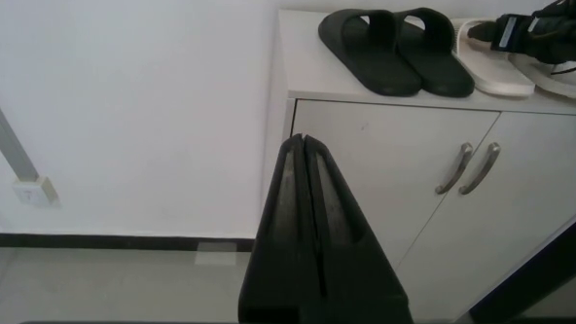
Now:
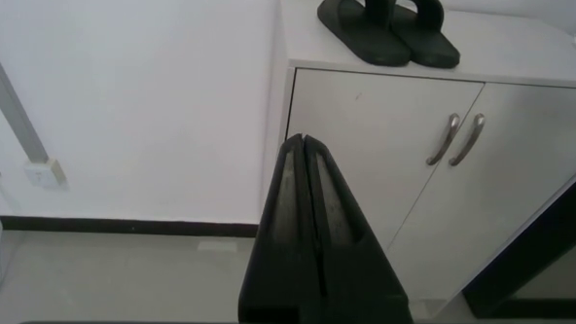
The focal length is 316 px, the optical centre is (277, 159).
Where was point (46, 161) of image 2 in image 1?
[36, 179]
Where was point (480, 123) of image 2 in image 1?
[494, 152]
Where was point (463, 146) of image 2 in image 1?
[475, 174]
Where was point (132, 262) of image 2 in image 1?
[127, 279]
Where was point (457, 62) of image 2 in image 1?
[472, 90]
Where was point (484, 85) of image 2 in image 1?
[499, 114]
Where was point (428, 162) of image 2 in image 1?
[437, 191]
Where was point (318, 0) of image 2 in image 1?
[319, 16]
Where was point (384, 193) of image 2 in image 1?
[390, 221]
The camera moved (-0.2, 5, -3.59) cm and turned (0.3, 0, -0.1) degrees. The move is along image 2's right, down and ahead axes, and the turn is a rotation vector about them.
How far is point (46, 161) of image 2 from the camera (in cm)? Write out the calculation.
In image 1: (36, 179)
Lens distortion: small
Without the rotation = (36, 179) rotated by (-0.3, 0, 0.1) degrees = (36, 180)
Parallax in y = 180 - 161 = 19 px
Pixels from centre = 180 - 159 = 21 px
Depth = (focal length * move down - pixels from centre * move ahead) / parallax = (316 * 5 - 21 * (-3.59)) / 19 = (1580 - (-75.39)) / 19 = 1655.39 / 19 = 87.1 cm
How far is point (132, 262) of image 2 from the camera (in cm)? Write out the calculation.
In image 1: (127, 279)
Lens distortion: small
Without the rotation = (127, 279) rotated by (-0.3, 0, 0.1) degrees = (126, 281)
Parallax in y = 281 - 262 = 19 px
Pixels from centre = 281 - 159 = 122 px
Depth = (focal length * move down - pixels from centre * move ahead) / parallax = (316 * 5 - 122 * (-3.59)) / 19 = (1580 - (-437.98)) / 19 = 2017.98 / 19 = 106.2 cm
